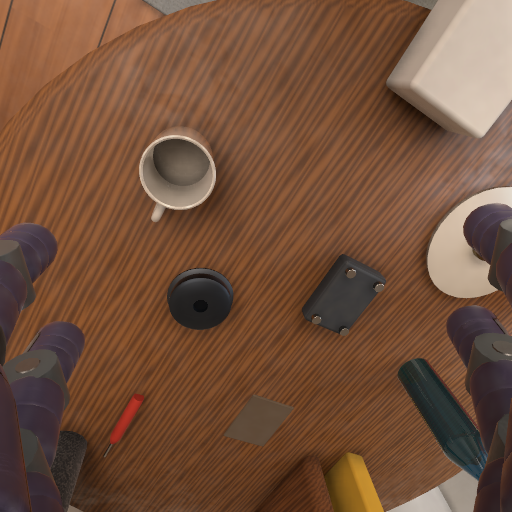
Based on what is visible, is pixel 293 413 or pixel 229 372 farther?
pixel 293 413

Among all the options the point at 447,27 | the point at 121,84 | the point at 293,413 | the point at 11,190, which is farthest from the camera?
the point at 293,413

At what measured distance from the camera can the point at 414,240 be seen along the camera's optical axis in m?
0.63

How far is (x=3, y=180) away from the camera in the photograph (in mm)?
505

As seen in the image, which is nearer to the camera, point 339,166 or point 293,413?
point 339,166

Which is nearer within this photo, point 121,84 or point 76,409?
point 121,84

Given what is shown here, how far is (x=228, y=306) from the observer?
0.61 meters

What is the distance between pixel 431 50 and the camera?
1.427 feet

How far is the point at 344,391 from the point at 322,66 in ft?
2.00

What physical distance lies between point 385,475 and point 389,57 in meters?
0.93

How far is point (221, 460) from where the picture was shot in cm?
82.5

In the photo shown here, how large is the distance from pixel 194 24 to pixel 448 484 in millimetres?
2708

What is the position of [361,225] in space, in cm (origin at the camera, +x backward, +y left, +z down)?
(-60.4, -17.0, -4.9)

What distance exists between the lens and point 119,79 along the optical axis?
468mm

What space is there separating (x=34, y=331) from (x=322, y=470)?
2.308 ft

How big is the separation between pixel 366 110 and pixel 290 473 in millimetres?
792

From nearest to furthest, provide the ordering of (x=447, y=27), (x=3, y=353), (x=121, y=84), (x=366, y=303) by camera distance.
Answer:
(x=3, y=353) < (x=447, y=27) < (x=121, y=84) < (x=366, y=303)

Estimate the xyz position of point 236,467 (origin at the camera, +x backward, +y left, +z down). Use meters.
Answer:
(-0.842, 0.044, 0.477)

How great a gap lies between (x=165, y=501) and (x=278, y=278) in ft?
2.08

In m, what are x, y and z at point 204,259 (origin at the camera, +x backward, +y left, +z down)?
(-0.596, 0.082, 0.006)

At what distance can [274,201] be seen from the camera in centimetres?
56.7

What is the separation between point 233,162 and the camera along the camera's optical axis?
1.747 feet

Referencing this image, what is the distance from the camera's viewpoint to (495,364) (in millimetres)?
123
